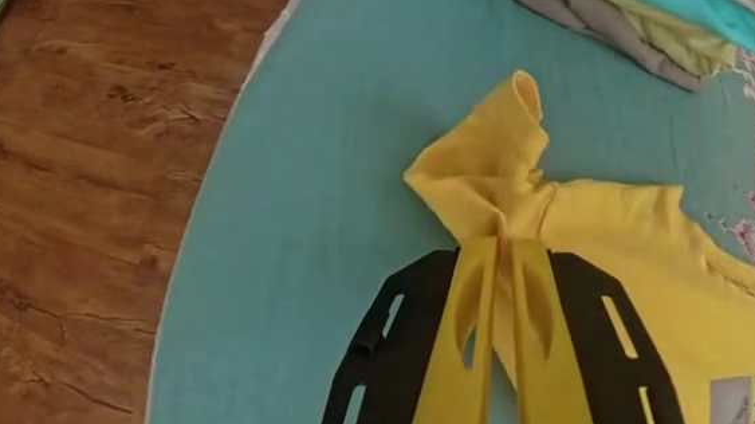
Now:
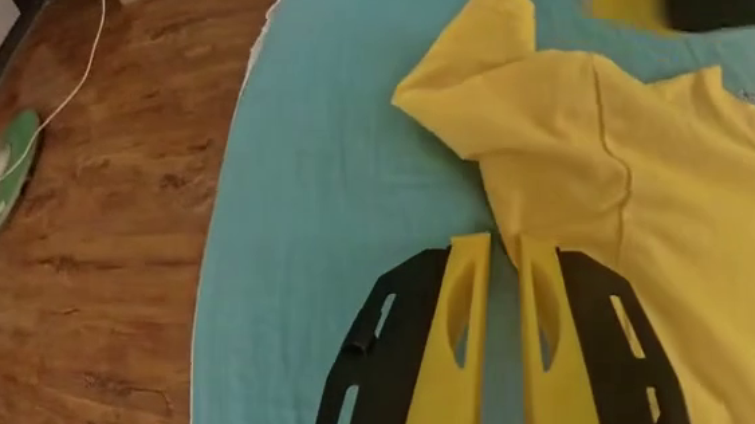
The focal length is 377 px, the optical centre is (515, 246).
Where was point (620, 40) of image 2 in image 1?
[620, 141]
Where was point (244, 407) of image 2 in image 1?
out of view
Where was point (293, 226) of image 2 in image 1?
[282, 264]
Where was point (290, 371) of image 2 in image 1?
[262, 411]
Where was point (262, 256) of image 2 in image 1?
[245, 288]
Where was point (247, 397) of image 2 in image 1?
out of view
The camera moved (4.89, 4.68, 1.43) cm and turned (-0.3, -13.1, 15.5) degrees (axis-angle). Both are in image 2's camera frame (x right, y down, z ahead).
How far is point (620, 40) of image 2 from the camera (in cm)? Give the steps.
Same point in image 1: (620, 141)
Lens distortion: too large to triangulate
Depth by eye ~ 29.2 cm
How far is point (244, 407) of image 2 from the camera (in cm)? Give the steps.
Same point in image 1: out of view, so can't triangulate
Depth by eye ~ 15.2 cm
